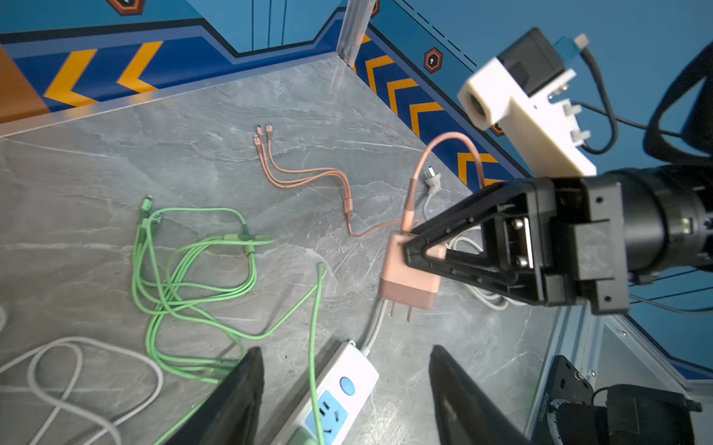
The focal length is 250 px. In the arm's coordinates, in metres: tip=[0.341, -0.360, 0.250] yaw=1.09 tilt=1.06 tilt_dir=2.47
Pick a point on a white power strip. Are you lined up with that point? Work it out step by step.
White power strip: at (347, 379)
Spot straight below the gripper: (277, 379)
Offset right in the image ≈ 0.073 m
Offset up in the image ≈ -0.001 m
Image right, in the arm's axes = (cos(yaw), sin(yaw)) = (cos(1.09), sin(1.09)) = (0.462, 0.887)
Image up, in the arm's axes = (-sin(yaw), cos(yaw)) = (-0.887, 0.462)
Move = offset right * image right + offset up * image up = 0.073 * (0.462, 0.887) + (-0.001) * (-0.887, 0.462) = (0.035, 0.064) m
Goal = tip + move = (0.341, -0.360) + (0.035, 0.064) = (0.376, -0.296) m
Distance to move = sqrt(0.035^2 + 0.064^2) = 0.073 m
Lined up (within 0.02 m)? 0.073 >= 0.02, so no
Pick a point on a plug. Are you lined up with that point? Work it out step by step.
Plug: at (409, 286)
Spot straight below the gripper: (277, 379)
Offset right in the image ≈ 0.065 m
Offset up in the image ≈ 0.048 m
Image right, in the arm's axes = (cos(yaw), sin(yaw)) = (cos(1.09), sin(1.09)) = (0.462, 0.887)
Image up, in the arm's axes = (-sin(yaw), cos(yaw)) = (-0.887, 0.462)
Move = offset right * image right + offset up * image up = 0.065 * (0.462, 0.887) + 0.048 * (-0.887, 0.462) = (-0.013, 0.080) m
Goal = tip + move = (0.341, -0.360) + (-0.013, 0.080) = (0.328, -0.280) m
Distance to move = sqrt((-0.013)^2 + 0.080^2) = 0.081 m
Lined up (within 0.02 m)? 0.081 >= 0.02, so no
